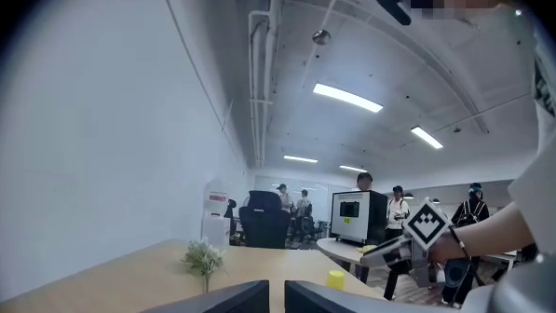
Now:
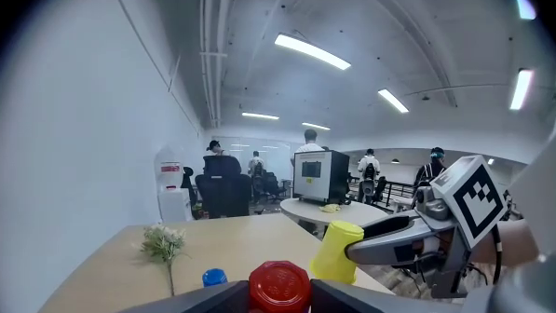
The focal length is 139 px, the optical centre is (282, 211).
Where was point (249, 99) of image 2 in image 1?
[290, 143]
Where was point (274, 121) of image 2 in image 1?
[313, 164]
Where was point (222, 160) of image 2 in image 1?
[265, 195]
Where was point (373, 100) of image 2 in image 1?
[408, 139]
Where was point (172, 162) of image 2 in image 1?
[220, 192]
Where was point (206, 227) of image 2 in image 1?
[244, 253]
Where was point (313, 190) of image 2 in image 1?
[351, 230]
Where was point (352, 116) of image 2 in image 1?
[388, 158]
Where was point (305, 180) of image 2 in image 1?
[343, 220]
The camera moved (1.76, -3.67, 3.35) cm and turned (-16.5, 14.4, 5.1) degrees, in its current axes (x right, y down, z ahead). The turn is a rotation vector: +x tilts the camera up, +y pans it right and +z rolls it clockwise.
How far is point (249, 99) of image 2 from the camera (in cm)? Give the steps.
Match in image 1: (290, 143)
Lens distortion: too large to triangulate
Depth by eye: about 417.0 cm
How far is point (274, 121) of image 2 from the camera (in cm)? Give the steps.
Match in image 1: (313, 164)
Lens distortion: too large to triangulate
Depth by eye: about 501.7 cm
